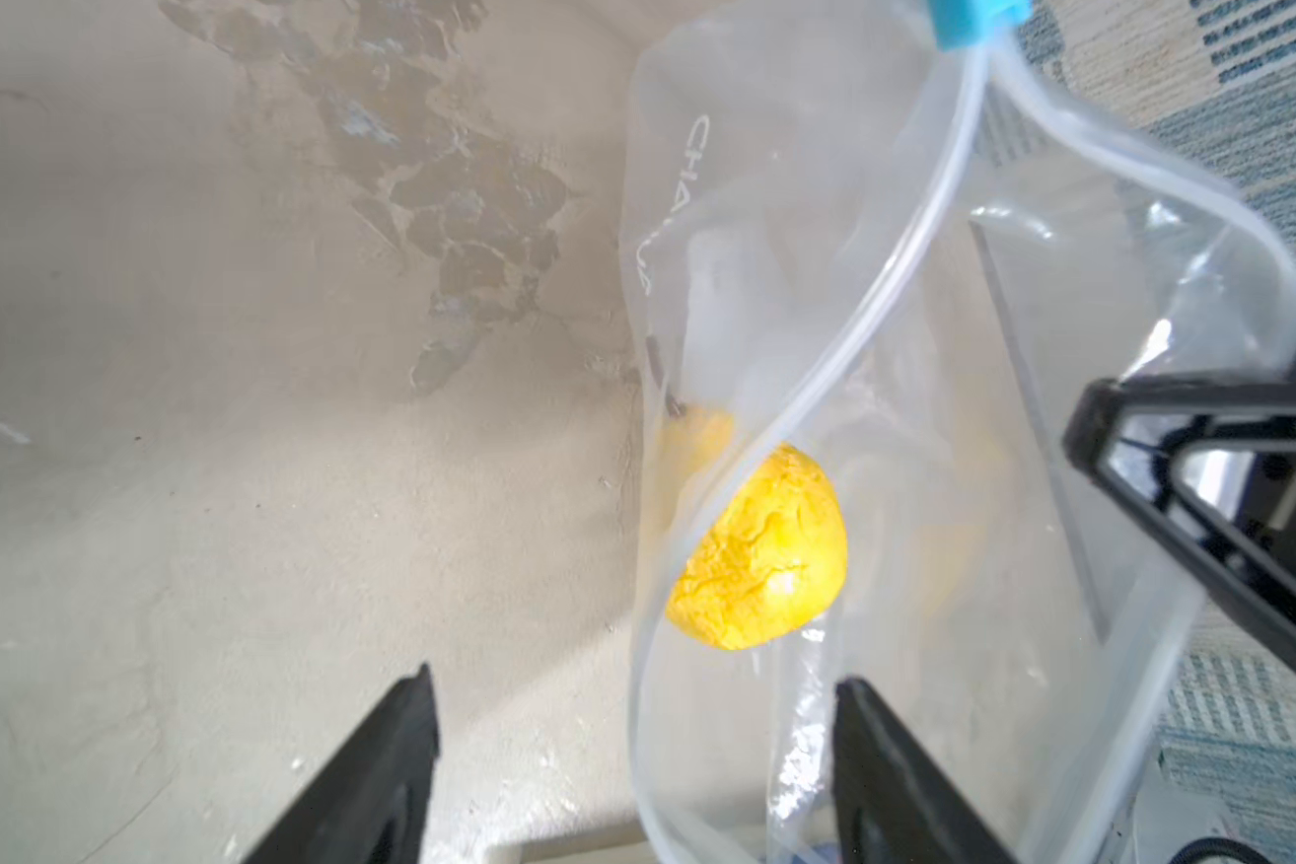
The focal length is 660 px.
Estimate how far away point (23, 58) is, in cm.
18.8
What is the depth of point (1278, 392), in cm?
11.6
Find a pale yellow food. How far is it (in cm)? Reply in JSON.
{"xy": [765, 569], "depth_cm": 16.1}
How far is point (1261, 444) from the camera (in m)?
0.117
